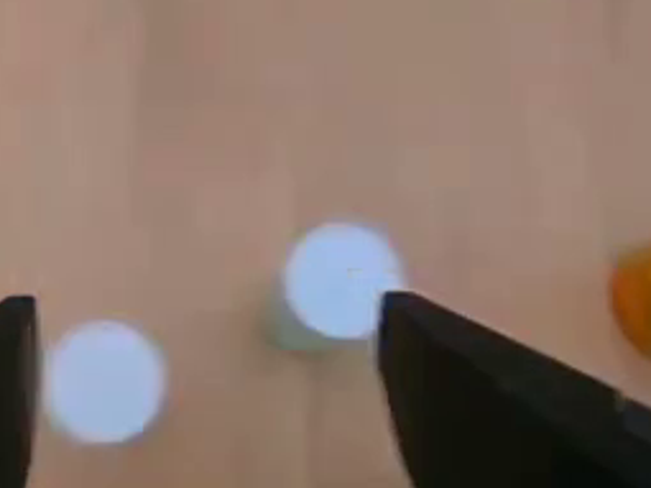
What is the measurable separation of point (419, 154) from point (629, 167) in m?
0.065

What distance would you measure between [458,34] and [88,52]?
122mm

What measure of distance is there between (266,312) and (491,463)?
0.546ft

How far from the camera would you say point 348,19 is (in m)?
0.277

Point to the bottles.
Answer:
(340, 284)

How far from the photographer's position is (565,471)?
7.6cm

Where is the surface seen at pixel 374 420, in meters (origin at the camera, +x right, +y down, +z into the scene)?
(0.012, 0.050, 0.249)

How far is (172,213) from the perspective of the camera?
0.822 ft

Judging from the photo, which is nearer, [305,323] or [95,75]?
[305,323]

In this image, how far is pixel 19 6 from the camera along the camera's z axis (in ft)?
0.841

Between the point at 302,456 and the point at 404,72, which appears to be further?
the point at 404,72

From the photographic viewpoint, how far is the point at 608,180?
0.280 meters

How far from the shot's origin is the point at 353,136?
0.878 ft

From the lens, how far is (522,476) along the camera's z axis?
0.082m

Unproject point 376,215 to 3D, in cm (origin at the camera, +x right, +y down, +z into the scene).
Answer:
(1.4, -0.9, 26.3)

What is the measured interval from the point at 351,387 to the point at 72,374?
0.096 metres

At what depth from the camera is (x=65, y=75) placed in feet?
0.833

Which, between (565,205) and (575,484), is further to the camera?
(565,205)
